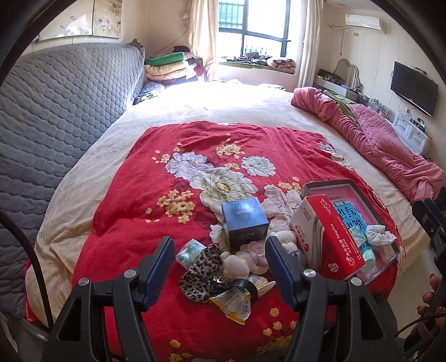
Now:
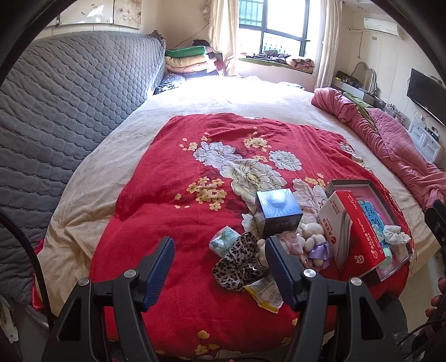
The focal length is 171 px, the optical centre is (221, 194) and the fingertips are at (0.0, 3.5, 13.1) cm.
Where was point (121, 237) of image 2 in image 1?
[97, 252]
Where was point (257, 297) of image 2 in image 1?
[223, 309]
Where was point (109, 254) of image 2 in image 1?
[87, 268]
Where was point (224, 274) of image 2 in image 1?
[190, 286]
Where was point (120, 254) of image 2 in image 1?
[96, 269]
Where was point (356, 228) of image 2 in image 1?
[328, 234]
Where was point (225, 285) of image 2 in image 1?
[191, 297]
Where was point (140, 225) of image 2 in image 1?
[114, 240]
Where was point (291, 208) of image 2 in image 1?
[257, 219]
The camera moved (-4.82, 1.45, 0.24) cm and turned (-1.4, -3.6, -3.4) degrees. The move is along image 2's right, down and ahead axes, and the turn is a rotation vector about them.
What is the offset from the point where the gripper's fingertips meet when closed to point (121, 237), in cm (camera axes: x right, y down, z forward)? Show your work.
Same point in image 1: (97, 252)
Lens distortion: too large to triangulate
Estimated depth ~ 28.0 cm
Right of the camera ~ -19.1 cm
Down from the camera ~ 8.2 cm
Offset = (right, down, depth) - fingertips = (-19.1, 8.2, 28.0) - (0.0, 3.5, 13.1) = (-19.1, 4.7, 14.9) cm
Between the fingers? no
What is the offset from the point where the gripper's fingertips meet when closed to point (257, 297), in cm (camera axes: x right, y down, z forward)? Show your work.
Same point in image 1: (223, 309)
Lens distortion: too large to triangulate
Estimated depth ~ 22.6 cm
Right of the camera ~ 5.6 cm
Down from the camera ~ 15.9 cm
Offset = (right, down, depth) - fingertips = (5.6, 15.9, 22.6) - (0.0, 3.5, 13.1) = (5.6, 12.4, 9.5) cm
Between the fingers? no
